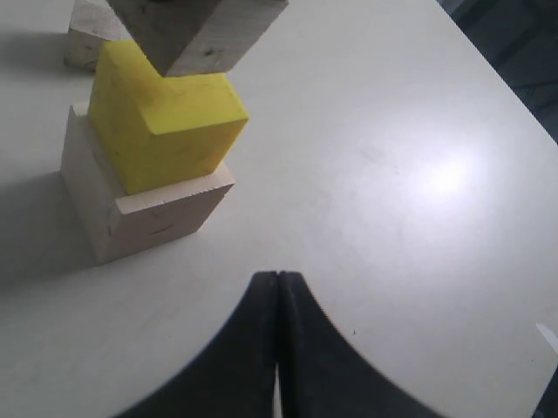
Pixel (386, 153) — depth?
529 millimeters
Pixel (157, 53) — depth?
186 millimeters
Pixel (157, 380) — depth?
284 millimeters
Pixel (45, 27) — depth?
383 millimeters
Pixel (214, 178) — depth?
284 millimeters
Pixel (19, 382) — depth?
250 millimeters
